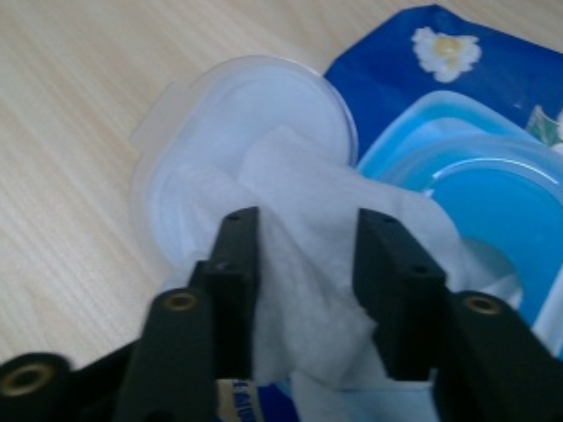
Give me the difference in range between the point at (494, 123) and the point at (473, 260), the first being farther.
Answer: ~0.020 m
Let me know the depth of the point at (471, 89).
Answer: ~0.134 m
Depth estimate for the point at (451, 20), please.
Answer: ~0.138 m
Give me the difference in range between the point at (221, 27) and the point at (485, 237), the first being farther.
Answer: ~0.071 m
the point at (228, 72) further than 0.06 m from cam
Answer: yes
